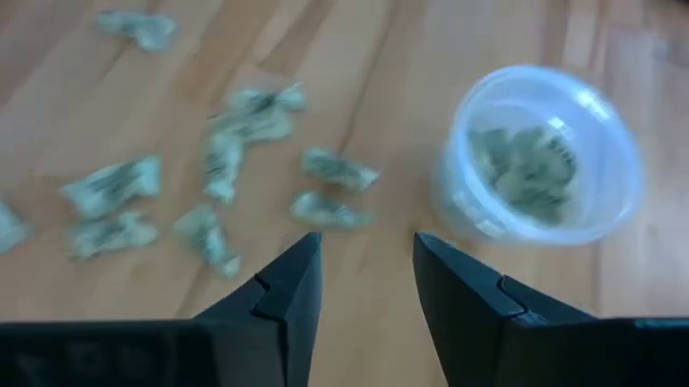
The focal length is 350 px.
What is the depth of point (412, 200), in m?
0.259
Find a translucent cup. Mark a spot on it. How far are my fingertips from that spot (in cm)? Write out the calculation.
Where the fingertips would meet: pixel (376, 251), depth ≈ 10.9 cm
Translucent cup: pixel (528, 97), depth ≈ 21.9 cm
Ahead = object depth - fingertip depth = 21.9 - 10.9 = 11.0 cm
Right of the fingertips ≈ 10.7 cm
Down from the fingertips ≈ -7.8 cm
Total distance = sqrt(ahead^2 + right^2 + down^2) = sqrt(11.0^2 + 10.7^2 + (-7.8)^2) = 17.2 cm
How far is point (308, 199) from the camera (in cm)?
24.0
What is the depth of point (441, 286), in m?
0.084
